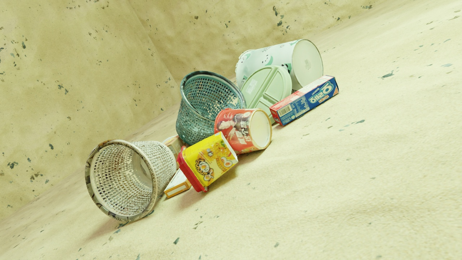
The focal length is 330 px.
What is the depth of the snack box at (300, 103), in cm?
98.6
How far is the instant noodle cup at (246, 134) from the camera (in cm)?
89.4
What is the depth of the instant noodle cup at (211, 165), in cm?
82.6
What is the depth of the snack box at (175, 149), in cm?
116.7
